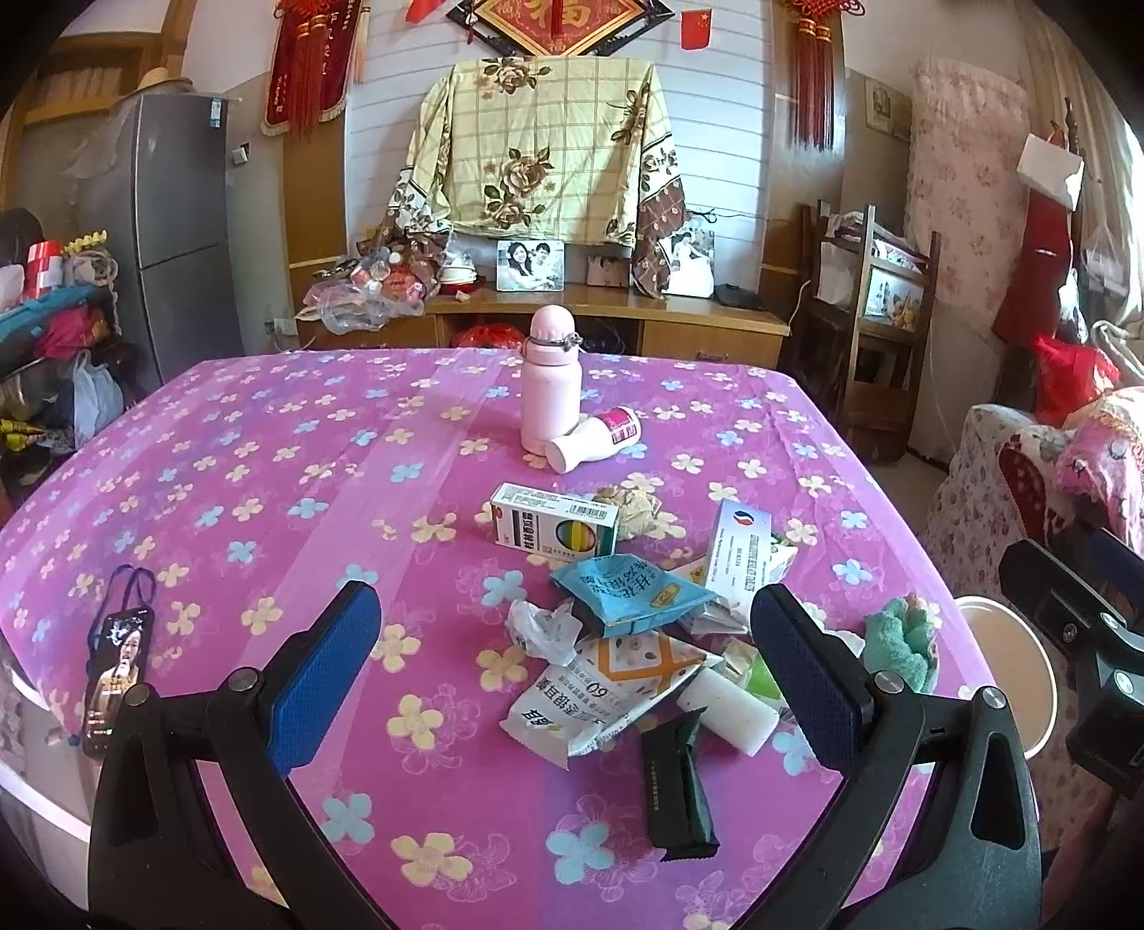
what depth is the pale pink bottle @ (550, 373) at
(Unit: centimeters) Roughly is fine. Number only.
46
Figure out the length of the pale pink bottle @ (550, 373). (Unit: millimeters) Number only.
147
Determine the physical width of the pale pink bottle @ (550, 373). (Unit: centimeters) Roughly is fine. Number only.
6
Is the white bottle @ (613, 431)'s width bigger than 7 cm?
no
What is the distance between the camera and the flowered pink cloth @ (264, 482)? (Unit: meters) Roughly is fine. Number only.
0.44
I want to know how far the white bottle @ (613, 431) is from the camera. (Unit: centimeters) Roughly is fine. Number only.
48
